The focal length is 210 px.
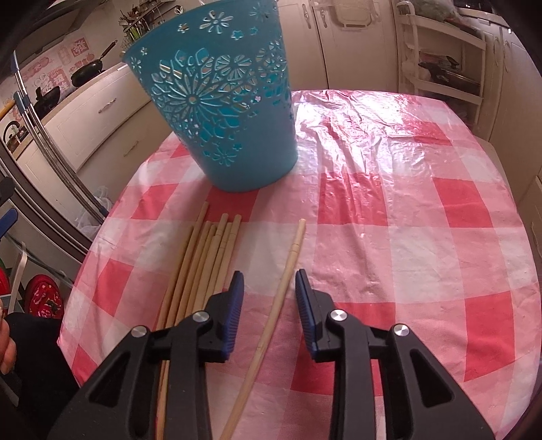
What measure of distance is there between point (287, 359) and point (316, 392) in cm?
2.7

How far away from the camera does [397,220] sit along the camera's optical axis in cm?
13.4

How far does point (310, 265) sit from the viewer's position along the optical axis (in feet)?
0.439

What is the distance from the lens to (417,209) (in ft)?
0.440

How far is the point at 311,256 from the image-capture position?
0.452 ft

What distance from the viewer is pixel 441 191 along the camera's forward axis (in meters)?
0.136

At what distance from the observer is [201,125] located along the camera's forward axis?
12.9 centimetres

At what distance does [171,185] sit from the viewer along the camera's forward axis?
0.233 metres

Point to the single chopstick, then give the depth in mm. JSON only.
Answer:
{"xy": [283, 283], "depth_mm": 131}

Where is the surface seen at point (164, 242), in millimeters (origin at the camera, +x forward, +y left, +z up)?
(180, 101, -15)

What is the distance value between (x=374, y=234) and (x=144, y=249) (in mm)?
207

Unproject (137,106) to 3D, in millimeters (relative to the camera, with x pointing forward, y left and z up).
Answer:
(944, 840, 752)

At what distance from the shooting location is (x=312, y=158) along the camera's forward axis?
196 mm

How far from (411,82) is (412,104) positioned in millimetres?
655

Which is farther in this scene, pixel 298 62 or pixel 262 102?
pixel 298 62

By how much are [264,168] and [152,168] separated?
21.0 centimetres

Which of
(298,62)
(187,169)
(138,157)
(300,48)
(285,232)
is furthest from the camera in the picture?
(138,157)

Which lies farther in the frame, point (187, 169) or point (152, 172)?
point (152, 172)
